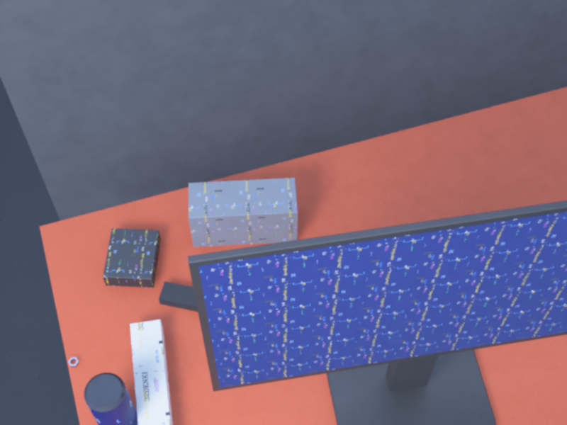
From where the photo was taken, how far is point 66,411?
204.8 centimetres

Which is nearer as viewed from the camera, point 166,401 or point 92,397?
point 92,397

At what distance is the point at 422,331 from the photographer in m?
1.041

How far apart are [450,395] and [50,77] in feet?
2.914

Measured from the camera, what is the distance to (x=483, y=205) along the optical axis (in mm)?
1413

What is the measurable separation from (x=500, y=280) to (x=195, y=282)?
0.344 meters

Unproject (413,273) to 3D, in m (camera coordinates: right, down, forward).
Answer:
(0.136, 0.064, 0.905)

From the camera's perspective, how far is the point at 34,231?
7.592 ft

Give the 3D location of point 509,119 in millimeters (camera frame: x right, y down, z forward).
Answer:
(395, -162, 1508)

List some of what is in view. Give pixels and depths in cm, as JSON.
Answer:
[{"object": "can", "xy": [110, 400], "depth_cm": 109.8}]

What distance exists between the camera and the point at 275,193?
132.1cm

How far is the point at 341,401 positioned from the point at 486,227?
0.472 metres

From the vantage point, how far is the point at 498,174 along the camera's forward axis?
4.744ft

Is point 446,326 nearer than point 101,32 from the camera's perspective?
Yes

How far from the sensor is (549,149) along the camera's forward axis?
147.4cm

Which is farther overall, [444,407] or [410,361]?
[444,407]

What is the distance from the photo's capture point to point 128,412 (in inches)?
45.02

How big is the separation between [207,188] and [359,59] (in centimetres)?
60.5
